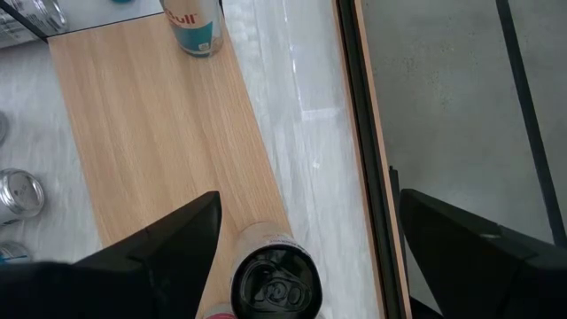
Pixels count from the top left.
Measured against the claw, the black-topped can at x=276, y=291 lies left.
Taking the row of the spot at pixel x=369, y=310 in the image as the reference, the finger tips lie above it.
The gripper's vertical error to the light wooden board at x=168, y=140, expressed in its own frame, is 37 millimeters down.
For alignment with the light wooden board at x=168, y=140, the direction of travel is left.
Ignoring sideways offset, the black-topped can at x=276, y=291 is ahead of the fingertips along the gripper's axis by 30 millimeters.
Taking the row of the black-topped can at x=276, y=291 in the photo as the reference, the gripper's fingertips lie above it.
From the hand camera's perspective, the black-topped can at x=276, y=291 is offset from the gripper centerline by 72 millimeters down.
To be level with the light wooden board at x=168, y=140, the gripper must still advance 213 millimeters.
